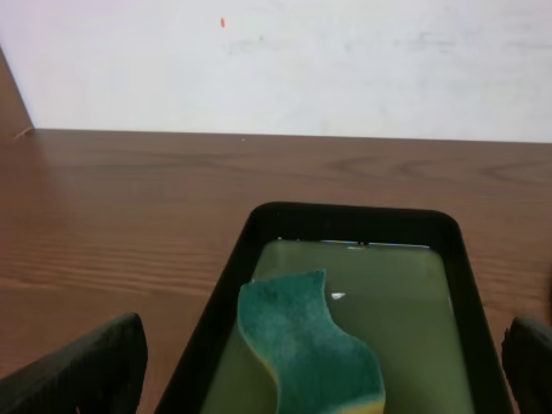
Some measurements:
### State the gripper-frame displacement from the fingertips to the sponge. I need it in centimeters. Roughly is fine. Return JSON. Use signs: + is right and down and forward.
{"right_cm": 0, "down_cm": 13, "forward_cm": 10}

